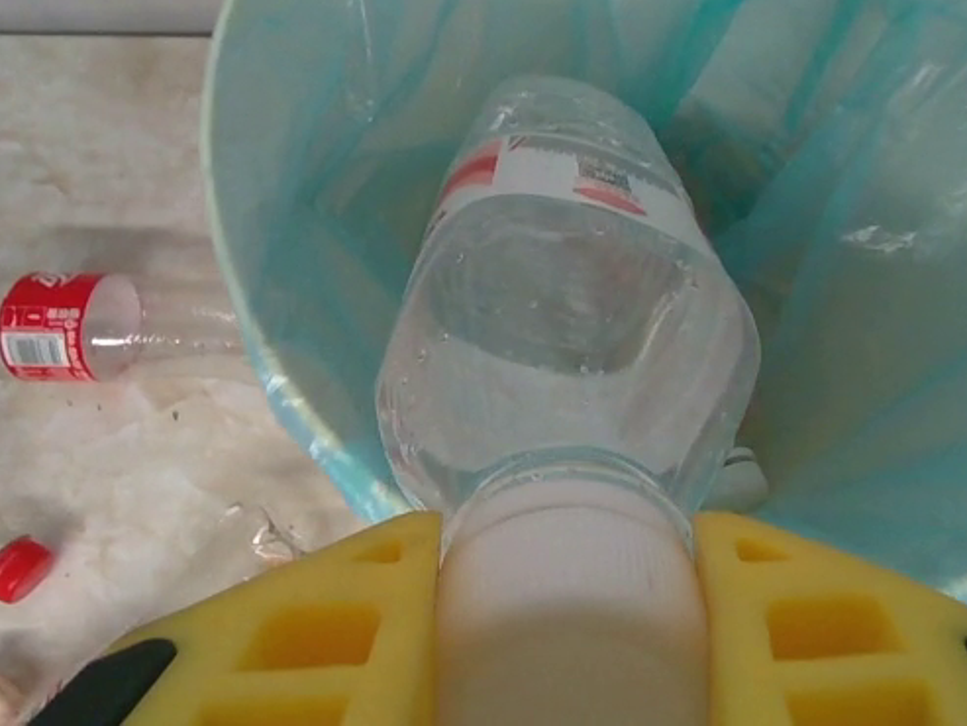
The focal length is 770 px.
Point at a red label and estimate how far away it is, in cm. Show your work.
Location: (46, 305)
Edge pixels: (50, 275), (50, 379)
Size in the image = 379 - 275 = 104 px
True size ≈ 5.7 cm
Depth = focal length · true size / size in the image = 770 · 5.7 / 104 = 42.2 cm
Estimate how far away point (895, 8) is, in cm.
27.5
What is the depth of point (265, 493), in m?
0.444
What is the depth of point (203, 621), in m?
0.065
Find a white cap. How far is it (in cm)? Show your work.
Location: (569, 603)
Edge pixels: (438, 602), (701, 602)
Size in the image = 701 - 438 = 263 px
True size ≈ 2.4 cm
Depth = focal length · true size / size in the image = 770 · 2.4 / 263 = 7.0 cm
